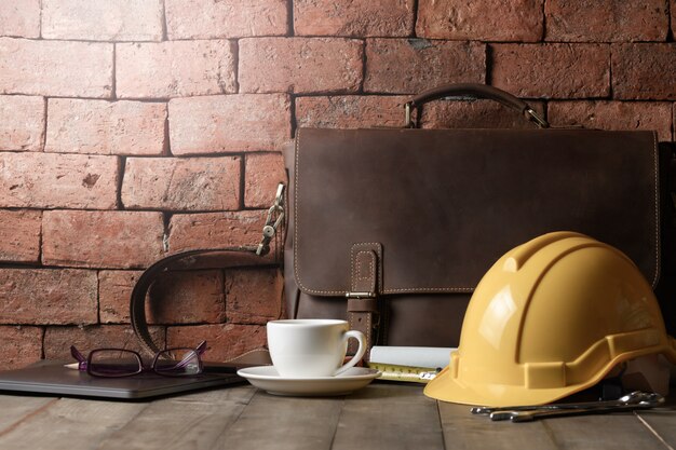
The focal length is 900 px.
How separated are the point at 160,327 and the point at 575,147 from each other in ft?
3.17

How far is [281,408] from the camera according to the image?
1.24m

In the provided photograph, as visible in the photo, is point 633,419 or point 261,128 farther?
point 261,128

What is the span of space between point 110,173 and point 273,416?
1.00 meters

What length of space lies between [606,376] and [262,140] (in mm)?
996

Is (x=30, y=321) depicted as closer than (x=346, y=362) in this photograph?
No

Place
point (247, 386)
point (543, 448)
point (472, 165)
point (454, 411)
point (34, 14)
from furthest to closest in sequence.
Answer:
point (34, 14) → point (472, 165) → point (247, 386) → point (454, 411) → point (543, 448)

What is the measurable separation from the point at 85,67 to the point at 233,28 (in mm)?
346

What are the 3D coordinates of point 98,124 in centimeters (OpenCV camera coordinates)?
(-54, -23, 202)

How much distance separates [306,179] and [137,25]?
0.60m

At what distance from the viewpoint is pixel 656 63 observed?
6.42ft

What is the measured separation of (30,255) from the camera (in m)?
2.02

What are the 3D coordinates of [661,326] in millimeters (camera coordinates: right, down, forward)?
(472, 148, 1314)

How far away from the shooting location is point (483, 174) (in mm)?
1718

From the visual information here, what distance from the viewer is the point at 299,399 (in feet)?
4.30

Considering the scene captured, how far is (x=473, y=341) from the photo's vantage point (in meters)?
1.31

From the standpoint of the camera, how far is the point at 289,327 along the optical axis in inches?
52.2

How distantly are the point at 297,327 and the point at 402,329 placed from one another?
1.41 feet

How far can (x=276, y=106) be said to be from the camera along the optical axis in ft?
6.55

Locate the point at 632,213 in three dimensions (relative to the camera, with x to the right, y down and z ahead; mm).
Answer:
(551, -22, 1688)

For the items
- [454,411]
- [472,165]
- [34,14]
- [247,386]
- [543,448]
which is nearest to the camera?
[543,448]

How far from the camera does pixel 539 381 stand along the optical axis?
1229mm

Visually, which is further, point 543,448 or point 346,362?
point 346,362
